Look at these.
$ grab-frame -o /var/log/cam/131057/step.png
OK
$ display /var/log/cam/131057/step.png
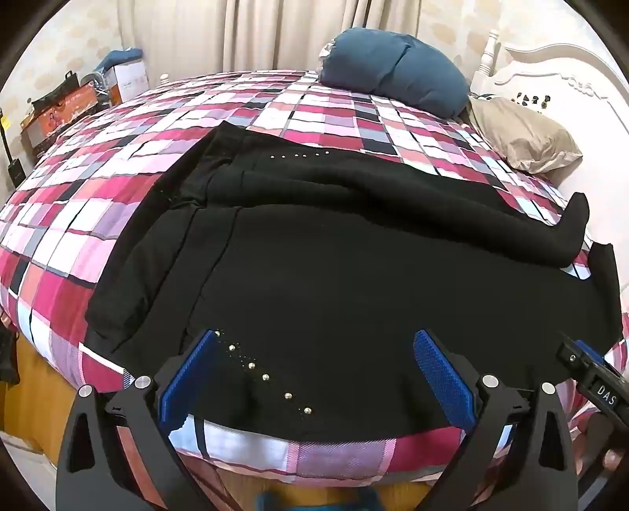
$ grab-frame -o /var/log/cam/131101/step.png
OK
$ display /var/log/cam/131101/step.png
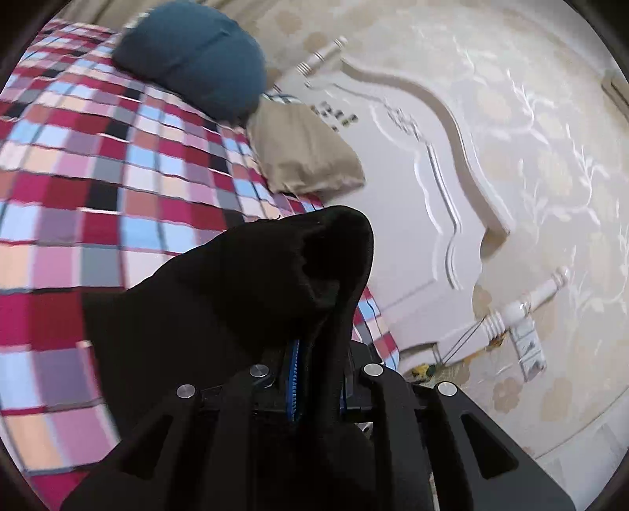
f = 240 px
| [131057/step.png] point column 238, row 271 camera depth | 0.184 m |
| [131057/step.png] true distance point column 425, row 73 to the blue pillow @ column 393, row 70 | 0.110 m |
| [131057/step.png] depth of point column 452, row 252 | 0.224 m |
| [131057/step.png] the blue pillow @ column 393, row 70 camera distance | 0.569 m |
